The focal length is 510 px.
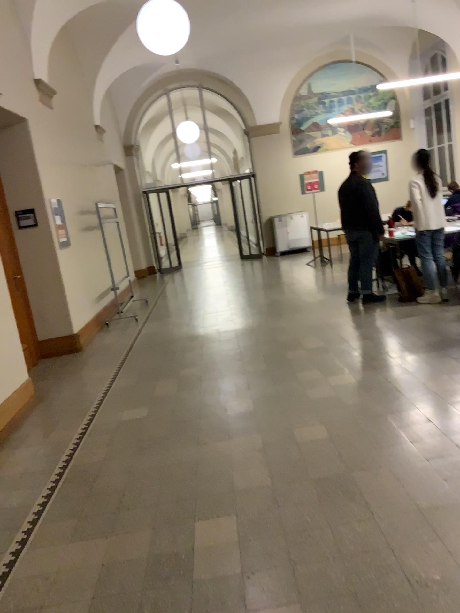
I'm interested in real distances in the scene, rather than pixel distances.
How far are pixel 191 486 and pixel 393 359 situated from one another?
2195 mm

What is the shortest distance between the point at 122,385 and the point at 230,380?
0.99 metres

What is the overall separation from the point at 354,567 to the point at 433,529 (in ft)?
1.31

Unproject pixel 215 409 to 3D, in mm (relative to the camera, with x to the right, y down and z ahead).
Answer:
(-96, 796, 3703)

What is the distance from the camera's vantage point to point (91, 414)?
3949 mm

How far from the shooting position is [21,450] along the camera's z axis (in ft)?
11.4

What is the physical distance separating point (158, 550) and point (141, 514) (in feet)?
1.06

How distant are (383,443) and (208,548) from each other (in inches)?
46.8

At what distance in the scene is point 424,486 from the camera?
7.89ft

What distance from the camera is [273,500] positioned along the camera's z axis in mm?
2479

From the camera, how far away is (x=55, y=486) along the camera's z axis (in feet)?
9.61

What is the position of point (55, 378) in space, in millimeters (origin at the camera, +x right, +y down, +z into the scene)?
(-1678, 759, 4934)

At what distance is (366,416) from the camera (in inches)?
127

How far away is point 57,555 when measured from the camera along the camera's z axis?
2.31 meters

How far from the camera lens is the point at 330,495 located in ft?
8.01

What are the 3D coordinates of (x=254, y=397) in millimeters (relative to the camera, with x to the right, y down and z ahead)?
(187, 732, 3822)

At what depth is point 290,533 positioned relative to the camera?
7.25 feet
